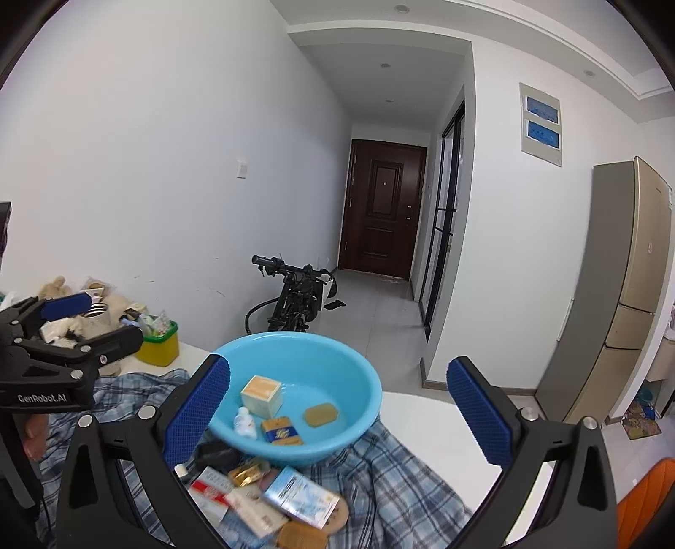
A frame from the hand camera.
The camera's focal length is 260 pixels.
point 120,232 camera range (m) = 0.63
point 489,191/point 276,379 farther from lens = point 489,191
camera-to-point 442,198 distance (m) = 2.63
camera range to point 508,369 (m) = 1.48
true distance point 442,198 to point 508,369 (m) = 1.94
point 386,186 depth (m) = 3.84
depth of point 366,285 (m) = 3.73
